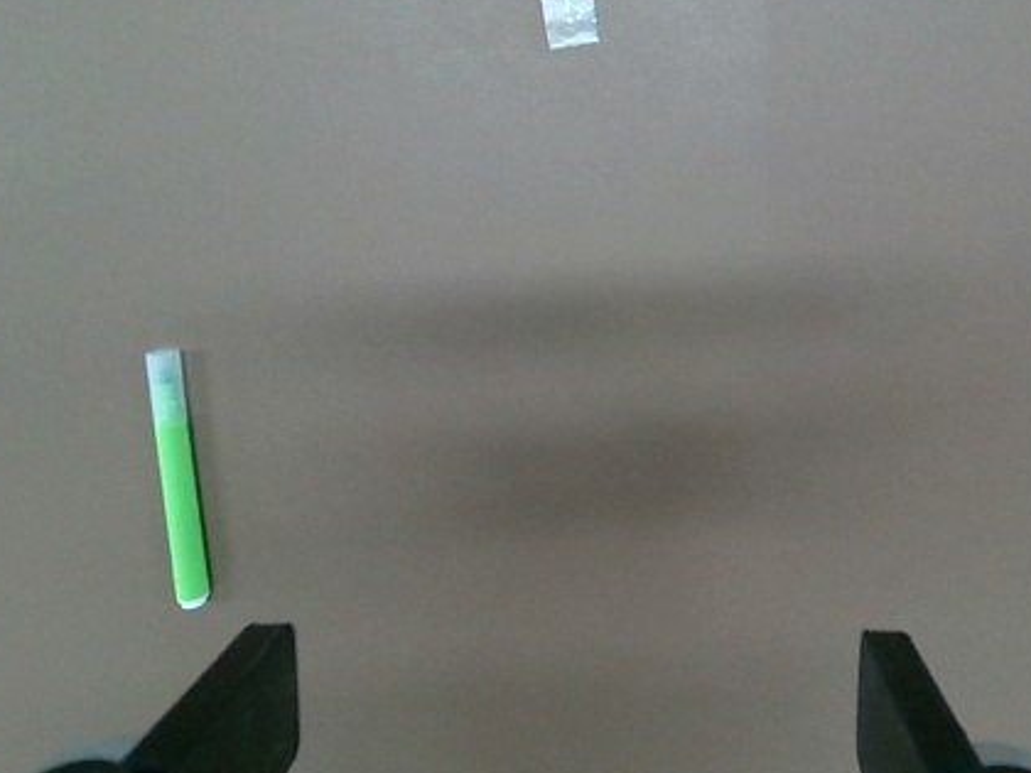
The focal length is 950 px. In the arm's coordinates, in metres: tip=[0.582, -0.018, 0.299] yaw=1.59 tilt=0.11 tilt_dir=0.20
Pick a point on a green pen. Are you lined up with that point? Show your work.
Green pen: at (168, 376)
Spot straight below the gripper: (607, 299)
Gap right in the picture: about -0.215 m
Gap up in the picture: about -0.034 m
Picture right, in the arm's axes = (cos(yaw), sin(yaw)) = (cos(1.59), sin(1.59)) = (-0.019, 1.000)
Picture up, in the arm's axes = (-sin(yaw), cos(yaw)) = (-1.000, -0.019)
Move = gap right * picture right + gap up * picture up = -0.215 * (-0.019, 1.000) + (-0.034) * (-1.000, -0.019) = (0.038, -0.214) m
New position = tip + move = (0.582, -0.018) + (0.038, -0.214) = (0.620, -0.232) m
Distance to move = sqrt(0.038^2 + (-0.214)^2) = 0.217 m
Lined up (within 0.02 m)? 0.217 >= 0.02, so no
